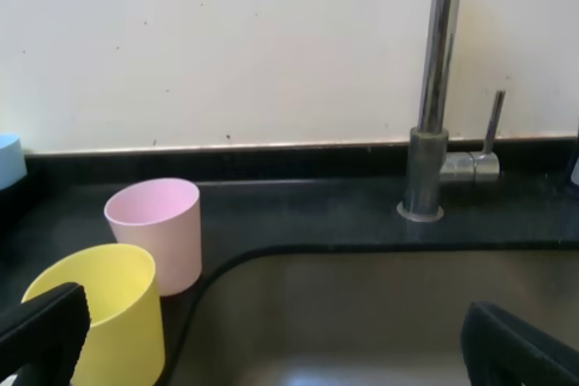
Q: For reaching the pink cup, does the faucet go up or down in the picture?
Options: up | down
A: down
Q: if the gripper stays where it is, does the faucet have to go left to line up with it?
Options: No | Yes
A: Yes
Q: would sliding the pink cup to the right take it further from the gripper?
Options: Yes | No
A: No
